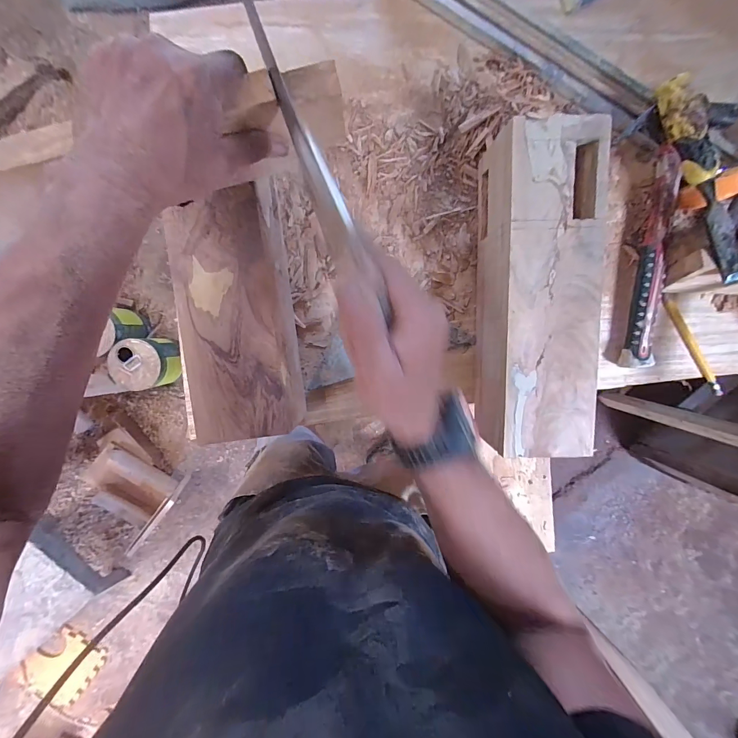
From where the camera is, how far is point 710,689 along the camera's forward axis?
1400 mm

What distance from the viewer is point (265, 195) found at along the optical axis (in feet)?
1.291

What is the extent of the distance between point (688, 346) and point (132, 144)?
646mm

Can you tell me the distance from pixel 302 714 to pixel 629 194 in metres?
0.619

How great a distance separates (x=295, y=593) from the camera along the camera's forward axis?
0.814ft

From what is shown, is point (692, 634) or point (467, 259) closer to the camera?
point (467, 259)

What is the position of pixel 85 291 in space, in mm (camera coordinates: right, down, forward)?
(-180, -50, 223)

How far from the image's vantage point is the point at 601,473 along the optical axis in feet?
4.198

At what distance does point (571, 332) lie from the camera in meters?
0.380

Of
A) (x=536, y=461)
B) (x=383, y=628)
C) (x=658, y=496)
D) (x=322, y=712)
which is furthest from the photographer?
(x=658, y=496)

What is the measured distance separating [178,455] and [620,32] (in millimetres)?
1520

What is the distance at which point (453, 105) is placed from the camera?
44.5cm

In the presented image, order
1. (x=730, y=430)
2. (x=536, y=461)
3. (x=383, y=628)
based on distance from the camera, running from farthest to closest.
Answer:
1. (x=730, y=430)
2. (x=536, y=461)
3. (x=383, y=628)

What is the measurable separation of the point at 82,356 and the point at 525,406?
1.316ft

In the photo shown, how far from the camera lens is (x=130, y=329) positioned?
43.48 inches

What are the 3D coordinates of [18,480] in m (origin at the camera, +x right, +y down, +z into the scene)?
(-0.223, 0.071, 0.222)

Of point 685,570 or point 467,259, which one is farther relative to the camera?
point 685,570

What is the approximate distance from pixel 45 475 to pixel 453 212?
48.6 centimetres

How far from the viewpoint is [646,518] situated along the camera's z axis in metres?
1.312

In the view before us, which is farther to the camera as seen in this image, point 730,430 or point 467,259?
point 730,430

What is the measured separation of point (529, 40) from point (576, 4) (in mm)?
78

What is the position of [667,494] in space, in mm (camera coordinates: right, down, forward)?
(1112, 466, 1302)

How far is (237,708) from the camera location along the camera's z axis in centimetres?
16.8
